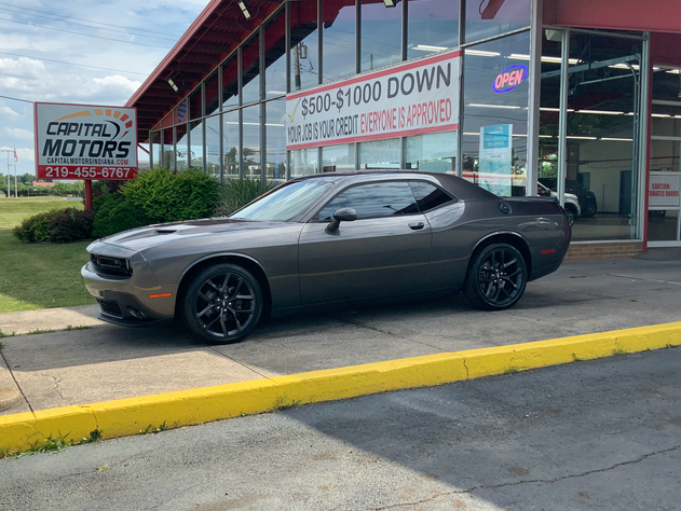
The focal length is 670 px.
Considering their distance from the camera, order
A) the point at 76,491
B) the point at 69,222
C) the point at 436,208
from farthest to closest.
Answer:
the point at 69,222, the point at 436,208, the point at 76,491

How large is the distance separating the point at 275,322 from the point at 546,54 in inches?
274

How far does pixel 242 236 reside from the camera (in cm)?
573

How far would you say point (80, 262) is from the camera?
12.3 metres

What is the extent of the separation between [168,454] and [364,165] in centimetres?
1160

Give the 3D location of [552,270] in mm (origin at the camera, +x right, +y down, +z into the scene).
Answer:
(2332, 161, 7412)

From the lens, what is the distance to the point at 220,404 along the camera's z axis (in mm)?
4212

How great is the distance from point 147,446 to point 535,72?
893 cm

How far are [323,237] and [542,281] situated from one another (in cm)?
435

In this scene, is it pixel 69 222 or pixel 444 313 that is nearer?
pixel 444 313

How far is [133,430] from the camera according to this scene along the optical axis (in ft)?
13.1

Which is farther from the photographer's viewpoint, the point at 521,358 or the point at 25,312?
the point at 25,312

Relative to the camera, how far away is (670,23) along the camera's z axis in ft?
32.8

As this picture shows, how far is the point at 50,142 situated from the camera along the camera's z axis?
1829cm

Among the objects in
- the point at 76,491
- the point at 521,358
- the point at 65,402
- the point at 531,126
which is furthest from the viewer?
the point at 531,126

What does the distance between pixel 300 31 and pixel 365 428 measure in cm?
1490

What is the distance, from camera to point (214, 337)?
5614 mm

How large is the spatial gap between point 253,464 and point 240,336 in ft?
7.53

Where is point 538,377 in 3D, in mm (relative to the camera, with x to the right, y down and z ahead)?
(1476, 916, 5026)

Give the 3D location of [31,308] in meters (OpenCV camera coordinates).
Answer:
(-3.57, 0.62, 7.79)

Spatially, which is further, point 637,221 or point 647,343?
point 637,221

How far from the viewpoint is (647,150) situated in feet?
39.7

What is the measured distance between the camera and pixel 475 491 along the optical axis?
124 inches
